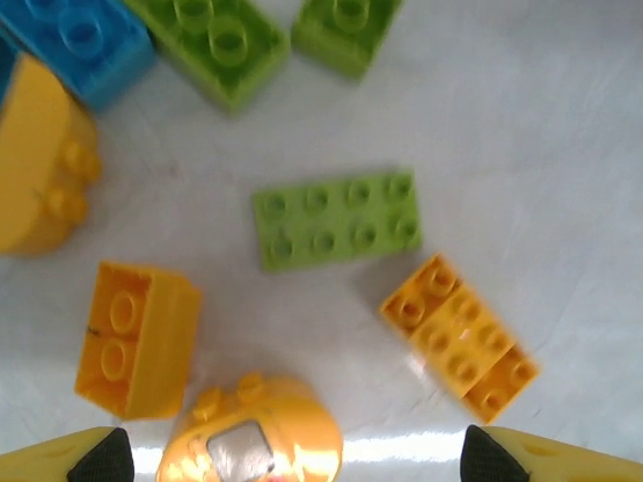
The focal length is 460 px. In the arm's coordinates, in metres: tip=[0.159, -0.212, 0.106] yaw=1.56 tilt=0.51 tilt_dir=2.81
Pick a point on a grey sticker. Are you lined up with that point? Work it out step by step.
Grey sticker: at (250, 452)
Going straight down, the gripper lands at: (263, 388)
Gap right in the image ≈ -0.006 m
Gap up in the image ≈ -0.020 m
Image right, in the arm's axes = (cos(yaw), sin(yaw)) = (cos(1.56), sin(1.56)) = (0.011, 1.000)
Image up, in the arm's axes = (-sin(yaw), cos(yaw)) = (-1.000, 0.011)
Move = gap right · image right + gap up · image up = -0.006 · (0.011, 1.000) + (-0.020) · (-1.000, 0.011) = (0.020, -0.006) m
Target = tip + move = (0.159, -0.212) + (0.020, -0.006) = (0.179, -0.218) m
Distance to move = √(0.020² + (-0.006)²) = 0.021 m
Lined up (within 0.02 m)? 0.021 ≥ 0.02, so no
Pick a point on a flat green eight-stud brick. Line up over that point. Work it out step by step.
Flat green eight-stud brick: at (337, 218)
Going straight down, the gripper lands at: (263, 388)
Gap right in the image ≈ 0.029 m
Gap up in the image ≈ 0.060 m
Image right, in the arm's axes = (cos(yaw), sin(yaw)) = (cos(1.56), sin(1.56)) = (0.011, 1.000)
Image up, in the arm's axes = (-sin(yaw), cos(yaw)) = (-1.000, 0.011)
Move = gap right · image right + gap up · image up = 0.029 · (0.011, 1.000) + 0.060 · (-1.000, 0.011) = (-0.060, 0.030) m
Target = tip + move = (0.159, -0.212) + (-0.060, 0.030) = (0.099, -0.182) m
Distance to move = √((-0.060)² + 0.030²) = 0.067 m
Lined up before moving (within 0.02 m)? 0.067 ≥ 0.02, so no
